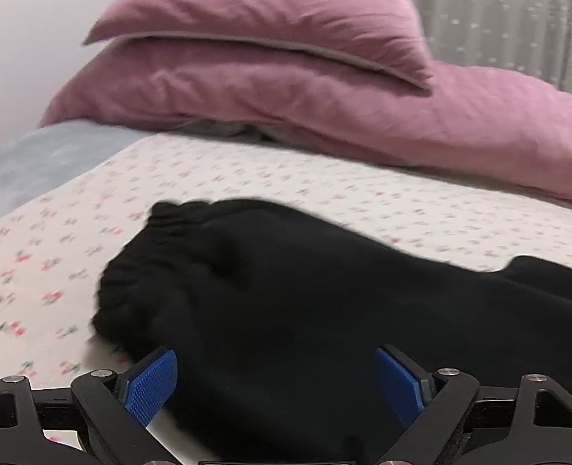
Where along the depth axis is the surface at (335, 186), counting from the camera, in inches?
Roughly 21 inches.
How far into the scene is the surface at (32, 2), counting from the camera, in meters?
Roughly 0.94 meters.
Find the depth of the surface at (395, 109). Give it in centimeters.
Roughly 62 centimeters.
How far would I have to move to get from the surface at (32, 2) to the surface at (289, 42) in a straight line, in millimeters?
Roughly 954 millimeters.
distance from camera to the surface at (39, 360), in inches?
Roughly 7 inches.
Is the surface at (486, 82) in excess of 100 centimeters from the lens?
No.
